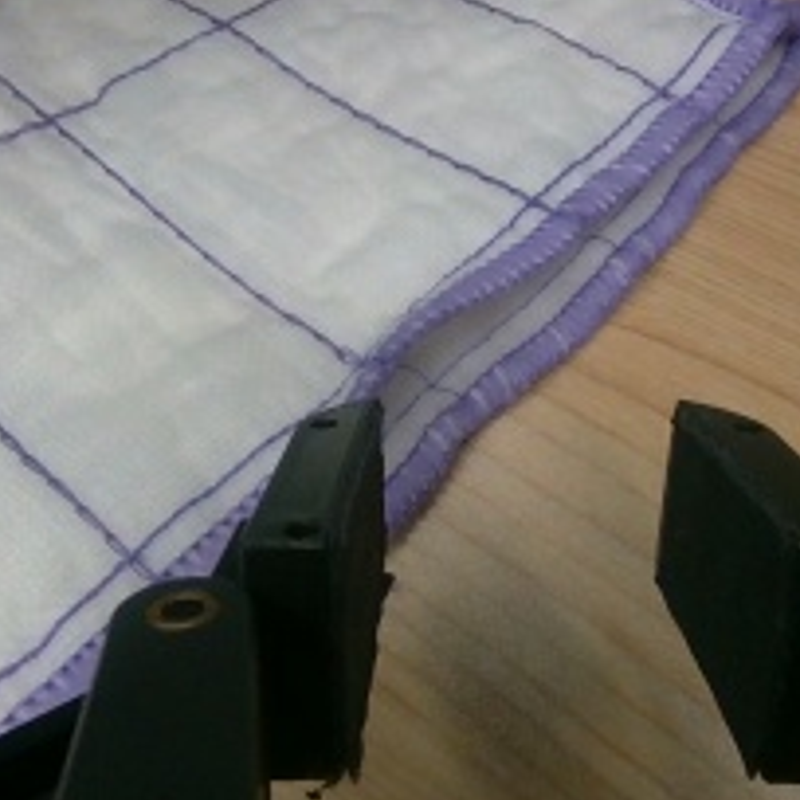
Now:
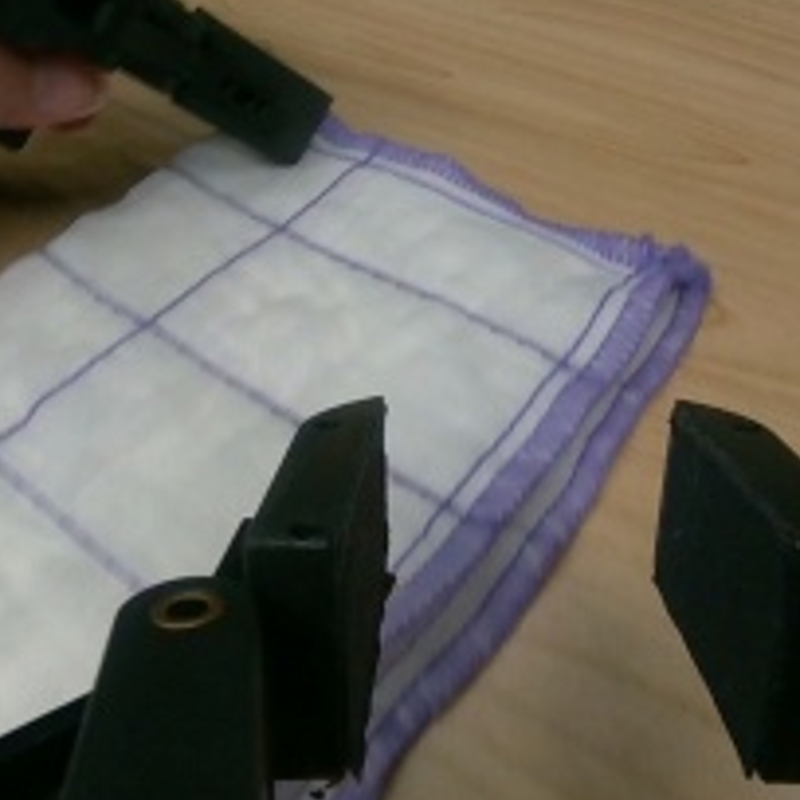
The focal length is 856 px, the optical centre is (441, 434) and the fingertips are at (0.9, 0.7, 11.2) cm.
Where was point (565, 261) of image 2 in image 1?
[671, 0]
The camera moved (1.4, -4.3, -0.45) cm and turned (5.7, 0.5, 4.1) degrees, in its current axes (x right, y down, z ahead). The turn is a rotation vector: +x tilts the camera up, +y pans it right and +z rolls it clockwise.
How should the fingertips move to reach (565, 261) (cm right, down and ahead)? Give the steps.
Same point in image 1: (671, 0)
Lens distortion: small
Corrected for the turn = (671, 0) rotated by (-5.7, -0.5, -4.1) degrees = (626, 89)
Disparity in y = 89 - 261 = -172 px
Pixels from centre = 89 - 434 = -345 px
Depth = (focal length * move down - pixels from centre * move ahead) / disparity = (856 * (-4.3) - (-345) * (-0.45)) / (-172) = (-3680.8 - 155.25) / (-172) = -3836.05 / (-172) = 22.3 cm
Right of the camera = (x - centre x) * depth / focal length = (565 - 441) * 22.3 / 856 = 3.2 cm
Down from the camera = (y - centre y) * depth / focal length = (261 - 434) * 22.3 / 856 = -4.5 cm
From the fingertips = (right, down, depth) - fingertips = (3.2, -4.5, 22.3) - (0.9, 0.7, 11.2) = (2.3, -5.2, 11.1) cm
Would the fingertips close on that exact spot? no
